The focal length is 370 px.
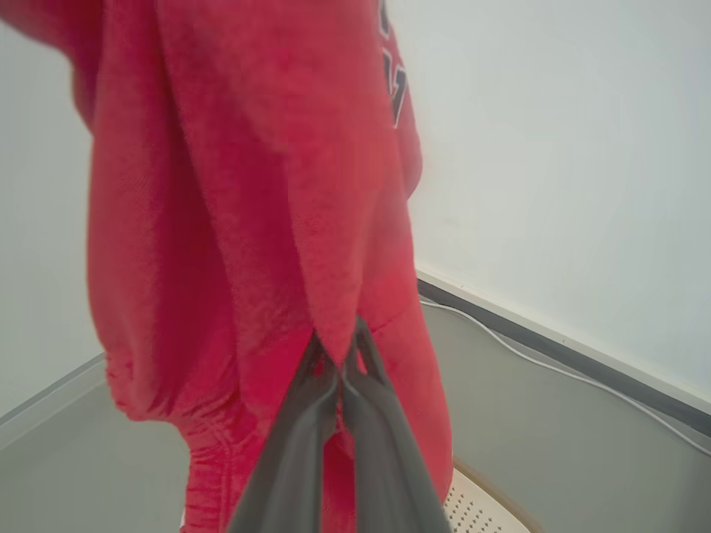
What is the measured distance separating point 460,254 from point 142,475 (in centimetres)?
72.3

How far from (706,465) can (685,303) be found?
0.875 ft

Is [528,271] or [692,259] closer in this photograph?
[692,259]

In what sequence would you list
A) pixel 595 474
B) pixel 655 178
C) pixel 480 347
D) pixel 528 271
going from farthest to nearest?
pixel 480 347
pixel 528 271
pixel 595 474
pixel 655 178

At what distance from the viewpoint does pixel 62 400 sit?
67.2 cm

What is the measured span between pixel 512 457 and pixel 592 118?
0.510m

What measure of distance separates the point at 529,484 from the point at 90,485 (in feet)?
2.355

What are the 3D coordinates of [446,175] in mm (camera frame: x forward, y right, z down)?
(709, 170, -168)

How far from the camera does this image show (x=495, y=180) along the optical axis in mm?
647

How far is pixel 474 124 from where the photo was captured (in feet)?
2.052

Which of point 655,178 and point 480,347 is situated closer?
point 655,178

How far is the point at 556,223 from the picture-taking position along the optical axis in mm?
608

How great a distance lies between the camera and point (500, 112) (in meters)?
0.587

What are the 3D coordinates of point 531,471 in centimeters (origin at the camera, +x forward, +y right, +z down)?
(55.8, 27.5, 32.0)

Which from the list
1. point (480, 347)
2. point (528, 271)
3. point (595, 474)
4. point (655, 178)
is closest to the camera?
point (655, 178)

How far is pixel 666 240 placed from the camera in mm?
512

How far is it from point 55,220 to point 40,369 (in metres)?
0.289

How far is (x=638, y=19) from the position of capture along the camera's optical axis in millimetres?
431

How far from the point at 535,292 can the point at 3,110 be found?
899 millimetres

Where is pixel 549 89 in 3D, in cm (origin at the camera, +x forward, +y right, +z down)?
(52.7, 26.4, -24.1)

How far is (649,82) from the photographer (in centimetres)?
45.1

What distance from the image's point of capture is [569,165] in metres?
0.555
